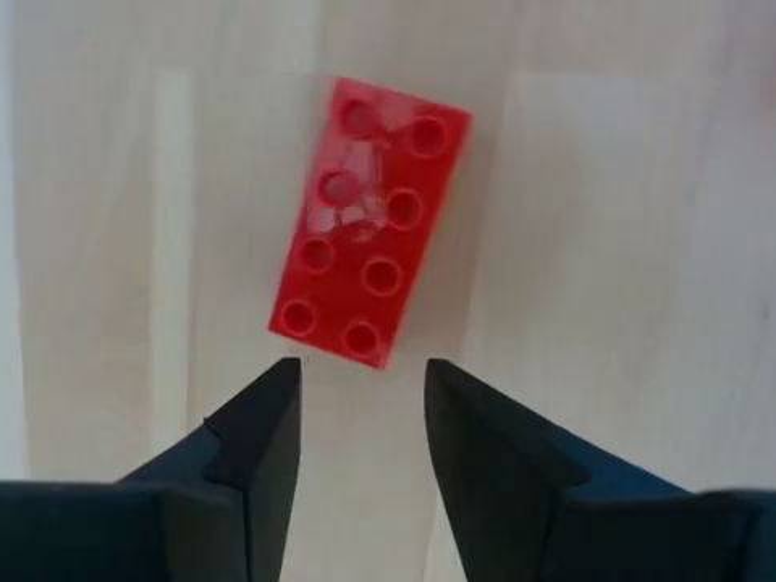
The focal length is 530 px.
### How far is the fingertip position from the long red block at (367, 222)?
3.6 cm

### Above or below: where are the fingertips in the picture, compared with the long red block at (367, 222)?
below

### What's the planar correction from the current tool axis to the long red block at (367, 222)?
right 0.2 cm; up 3.1 cm

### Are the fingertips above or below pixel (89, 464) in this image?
above

